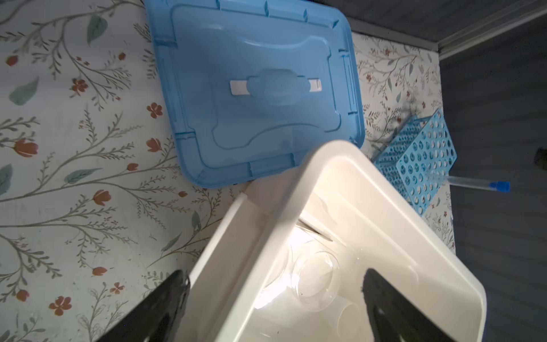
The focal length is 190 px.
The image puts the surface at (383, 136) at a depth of 429 millimeters.
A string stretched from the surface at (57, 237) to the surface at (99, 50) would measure 190 millimeters.
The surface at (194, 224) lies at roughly 252 millimeters from the camera.
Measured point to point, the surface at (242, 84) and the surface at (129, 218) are 215 millimeters apart.
